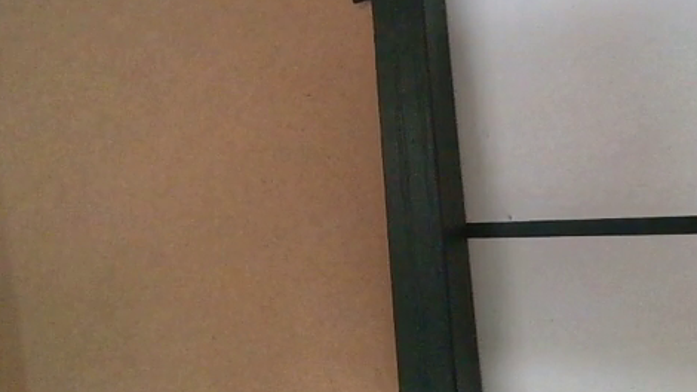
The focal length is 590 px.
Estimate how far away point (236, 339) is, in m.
0.18
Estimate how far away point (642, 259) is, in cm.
12.9
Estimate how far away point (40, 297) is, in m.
0.22
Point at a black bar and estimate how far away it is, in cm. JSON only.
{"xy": [436, 339], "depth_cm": 14.2}
